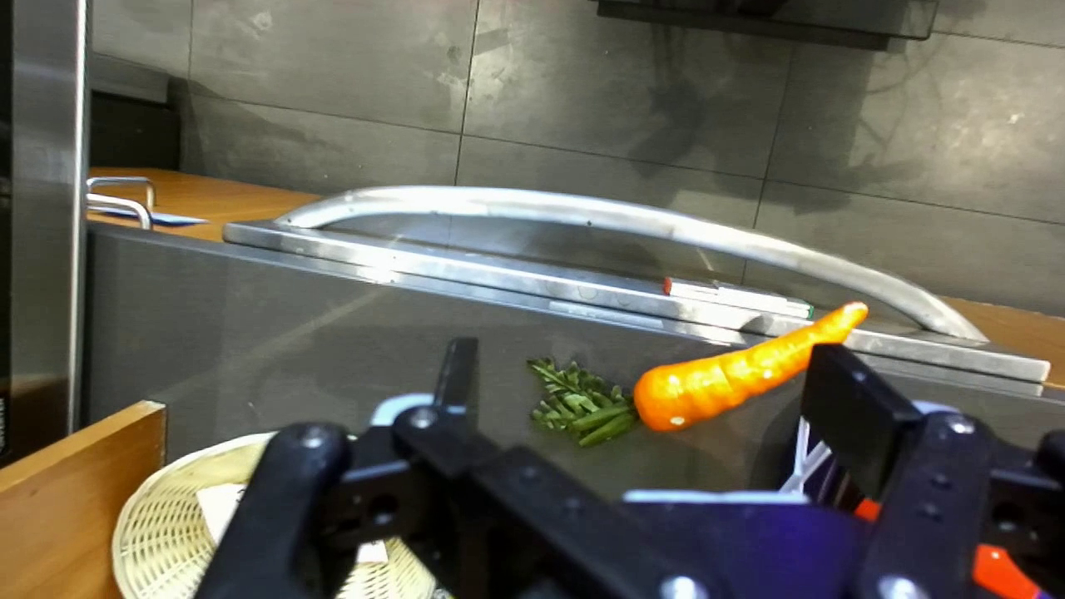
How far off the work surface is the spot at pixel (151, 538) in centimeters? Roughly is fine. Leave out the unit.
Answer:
4
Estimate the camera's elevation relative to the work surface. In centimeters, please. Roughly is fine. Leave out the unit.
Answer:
39
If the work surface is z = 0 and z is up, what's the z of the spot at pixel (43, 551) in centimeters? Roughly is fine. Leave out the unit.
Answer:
11
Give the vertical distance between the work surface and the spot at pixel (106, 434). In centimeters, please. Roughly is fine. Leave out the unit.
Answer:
6
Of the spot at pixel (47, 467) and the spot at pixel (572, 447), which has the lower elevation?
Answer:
spot at pixel (572, 447)
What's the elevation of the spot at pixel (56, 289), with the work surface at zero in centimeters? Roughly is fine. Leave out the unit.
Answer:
3
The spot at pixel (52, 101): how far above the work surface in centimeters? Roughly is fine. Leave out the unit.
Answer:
3
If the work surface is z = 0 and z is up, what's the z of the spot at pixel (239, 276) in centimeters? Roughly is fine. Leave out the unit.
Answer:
0
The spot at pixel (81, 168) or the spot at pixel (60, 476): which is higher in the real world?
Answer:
spot at pixel (60, 476)
